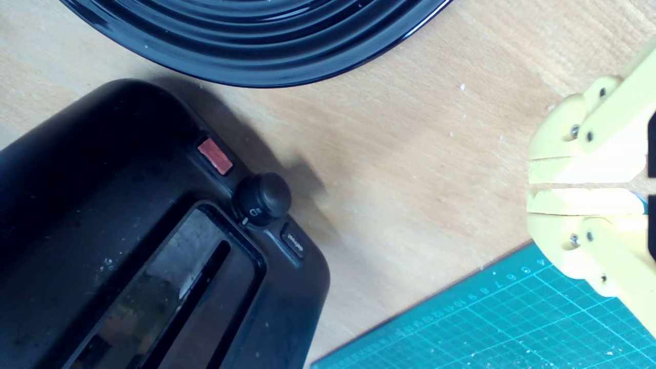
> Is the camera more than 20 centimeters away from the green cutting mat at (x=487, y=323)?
yes
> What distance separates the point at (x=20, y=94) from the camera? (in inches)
about 14.6 inches
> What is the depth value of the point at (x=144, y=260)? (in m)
about 0.198 meters
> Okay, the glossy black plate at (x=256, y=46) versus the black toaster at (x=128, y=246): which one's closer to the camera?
the black toaster
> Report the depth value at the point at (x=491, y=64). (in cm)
about 22.1 centimeters
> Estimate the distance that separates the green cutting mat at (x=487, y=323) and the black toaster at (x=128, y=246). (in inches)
about 12.4 inches
